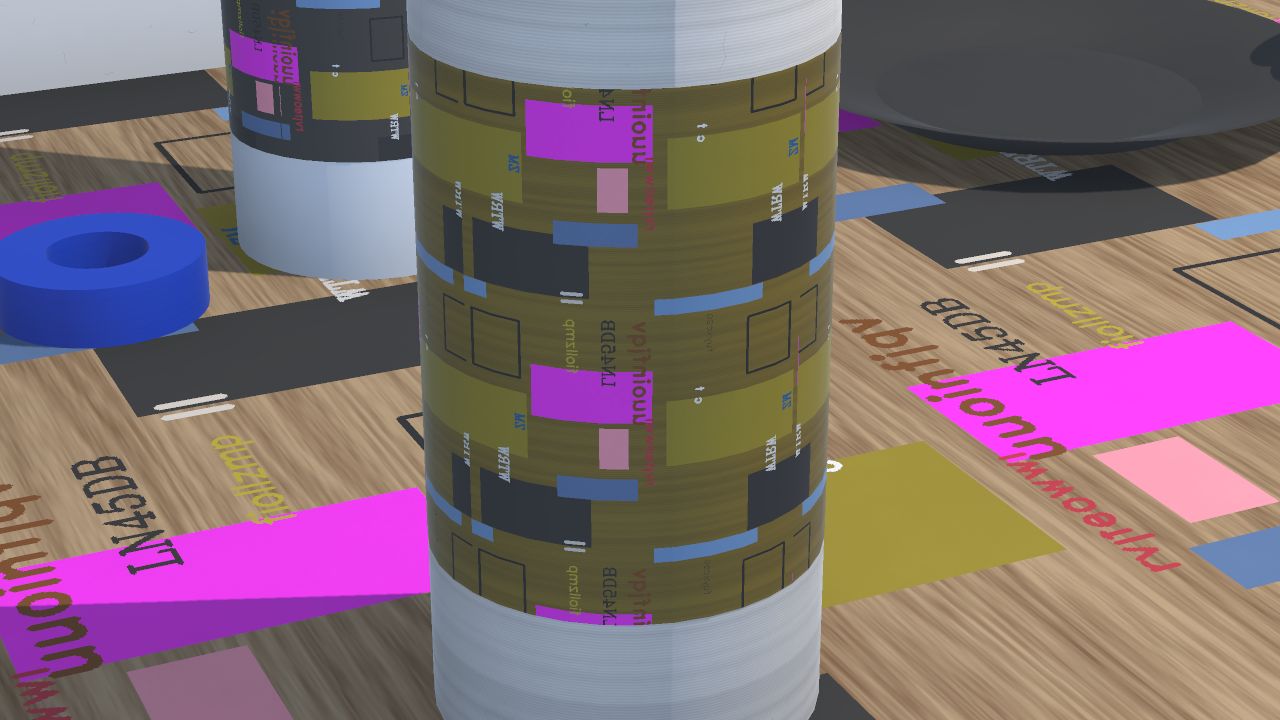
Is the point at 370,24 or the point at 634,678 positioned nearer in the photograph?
the point at 634,678

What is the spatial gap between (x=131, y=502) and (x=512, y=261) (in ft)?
0.674

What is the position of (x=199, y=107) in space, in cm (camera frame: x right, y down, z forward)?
(-17.2, -9.9, 94.6)

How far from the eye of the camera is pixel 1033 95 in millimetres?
946

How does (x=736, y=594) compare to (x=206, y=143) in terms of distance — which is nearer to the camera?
(x=736, y=594)

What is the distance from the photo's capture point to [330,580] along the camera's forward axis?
1.961 ft

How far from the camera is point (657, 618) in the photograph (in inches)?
19.60

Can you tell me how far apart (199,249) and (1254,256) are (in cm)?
34.3

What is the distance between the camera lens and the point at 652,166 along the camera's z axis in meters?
0.458

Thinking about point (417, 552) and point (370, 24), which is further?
point (370, 24)

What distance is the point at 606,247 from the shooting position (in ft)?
1.524

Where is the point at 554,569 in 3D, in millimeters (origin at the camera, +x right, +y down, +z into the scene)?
(-18, 43, 495)

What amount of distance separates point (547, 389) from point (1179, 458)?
0.807ft

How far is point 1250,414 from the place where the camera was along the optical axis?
686mm

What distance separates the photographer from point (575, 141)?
0.457 metres

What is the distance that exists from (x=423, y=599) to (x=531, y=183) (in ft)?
0.523

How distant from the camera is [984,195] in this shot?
2.798 ft
